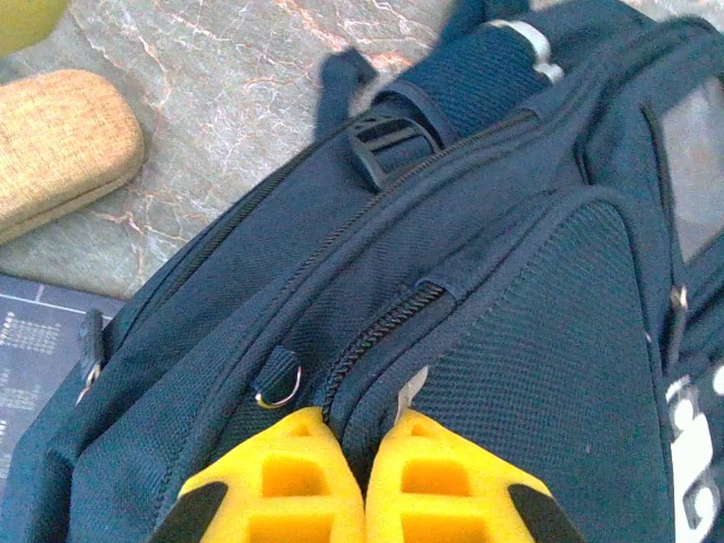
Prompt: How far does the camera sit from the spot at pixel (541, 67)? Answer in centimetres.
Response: Around 20.5 cm.

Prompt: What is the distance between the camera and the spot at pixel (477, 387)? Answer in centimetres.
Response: Somewhere near 11.4 cm.

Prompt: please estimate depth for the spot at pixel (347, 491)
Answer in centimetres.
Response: About 6.2 cm.

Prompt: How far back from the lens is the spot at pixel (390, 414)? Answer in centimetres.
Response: 8.3 cm, roughly.

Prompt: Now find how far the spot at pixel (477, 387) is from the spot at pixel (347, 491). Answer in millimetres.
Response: Around 61 mm.

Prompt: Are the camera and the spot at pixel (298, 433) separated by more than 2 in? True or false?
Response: True

